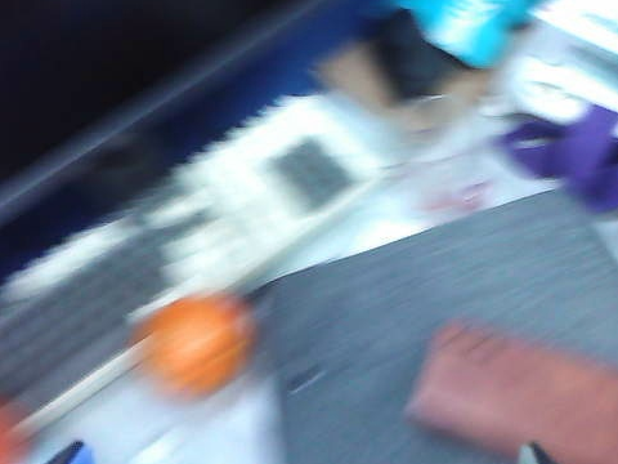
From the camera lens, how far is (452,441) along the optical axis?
14.25 inches

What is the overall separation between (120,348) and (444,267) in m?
0.266

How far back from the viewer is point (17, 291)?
0.538 metres

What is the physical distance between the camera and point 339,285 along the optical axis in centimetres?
45.5

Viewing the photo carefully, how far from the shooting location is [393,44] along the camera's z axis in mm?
562

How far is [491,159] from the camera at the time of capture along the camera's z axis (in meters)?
0.524

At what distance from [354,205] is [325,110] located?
0.110 m

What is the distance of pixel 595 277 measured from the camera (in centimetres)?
38.8

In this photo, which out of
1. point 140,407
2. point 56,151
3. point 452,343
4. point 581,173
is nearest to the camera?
point 452,343

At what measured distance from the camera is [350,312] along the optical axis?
438 mm

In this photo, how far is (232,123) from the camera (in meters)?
0.623

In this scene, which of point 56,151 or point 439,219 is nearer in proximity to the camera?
point 56,151

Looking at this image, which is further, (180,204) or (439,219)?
(180,204)

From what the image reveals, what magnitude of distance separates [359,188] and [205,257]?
0.480ft

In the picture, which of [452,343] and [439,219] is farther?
[439,219]

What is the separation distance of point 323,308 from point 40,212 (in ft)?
1.026

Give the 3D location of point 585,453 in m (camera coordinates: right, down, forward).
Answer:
(0.145, 0.116, 0.301)

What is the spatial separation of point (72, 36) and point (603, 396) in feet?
1.231

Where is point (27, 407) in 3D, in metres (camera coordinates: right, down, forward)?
(-0.217, 0.136, 0.480)

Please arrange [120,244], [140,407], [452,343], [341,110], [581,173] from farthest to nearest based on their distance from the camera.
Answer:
[341,110]
[120,244]
[140,407]
[581,173]
[452,343]

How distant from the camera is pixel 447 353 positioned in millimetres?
355

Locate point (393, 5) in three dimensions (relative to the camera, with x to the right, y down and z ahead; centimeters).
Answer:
(9.2, -24.6, 62.7)

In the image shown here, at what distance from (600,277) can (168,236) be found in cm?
35.6
